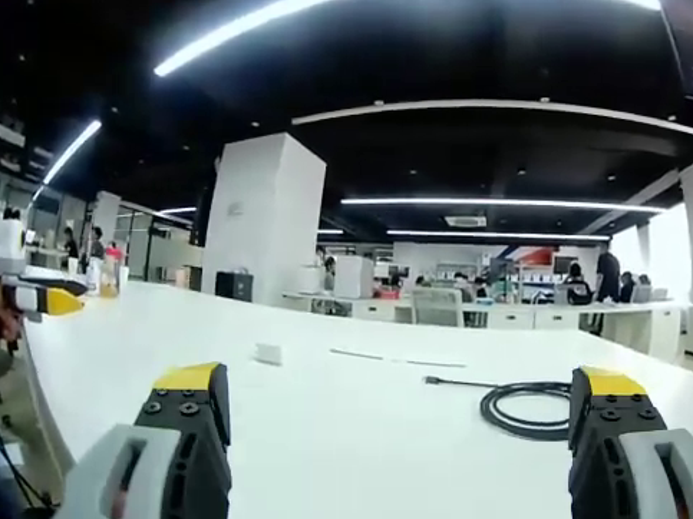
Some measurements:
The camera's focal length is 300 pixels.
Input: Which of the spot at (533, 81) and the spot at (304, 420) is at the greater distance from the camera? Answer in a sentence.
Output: From the camera's viewpoint, the farther of the spot at (533, 81) and the spot at (304, 420) is the spot at (533, 81).
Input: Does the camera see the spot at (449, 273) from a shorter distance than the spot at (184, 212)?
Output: Yes
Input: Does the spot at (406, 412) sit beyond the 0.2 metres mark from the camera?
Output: Yes
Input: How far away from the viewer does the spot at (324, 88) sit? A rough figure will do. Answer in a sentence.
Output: In this image, the depth of the spot at (324, 88) is roughly 2.7 metres.
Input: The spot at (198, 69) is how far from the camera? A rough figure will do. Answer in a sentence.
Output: The spot at (198, 69) sits 2.4 metres from the camera.
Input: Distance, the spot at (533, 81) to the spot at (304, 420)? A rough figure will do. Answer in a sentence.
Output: The segment joining the spot at (533, 81) and the spot at (304, 420) has a length of 3.0 metres.
